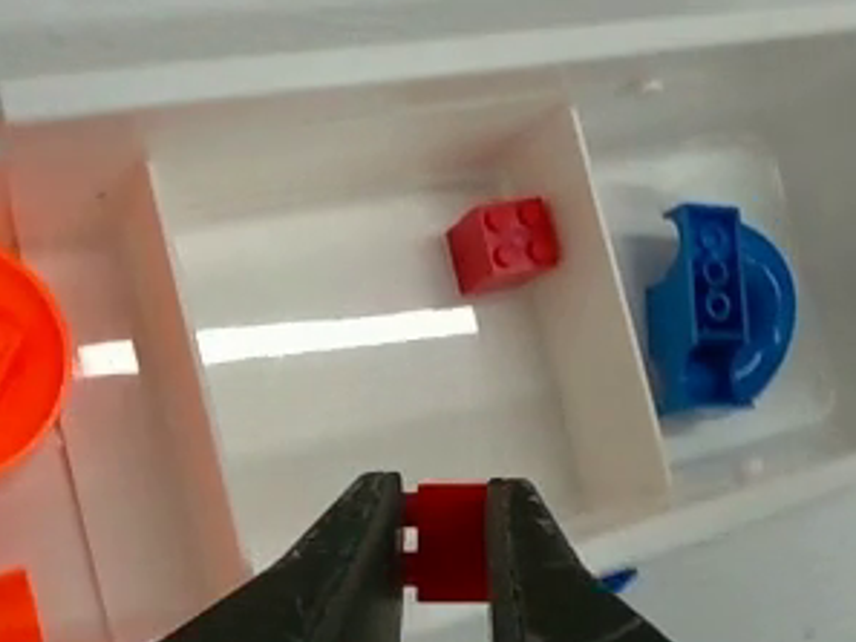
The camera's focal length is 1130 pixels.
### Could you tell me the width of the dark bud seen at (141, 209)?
No dark bud in this image

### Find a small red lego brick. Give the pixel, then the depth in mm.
(442, 531), 149 millimetres

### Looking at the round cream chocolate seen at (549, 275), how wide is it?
Not found

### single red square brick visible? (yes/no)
Yes

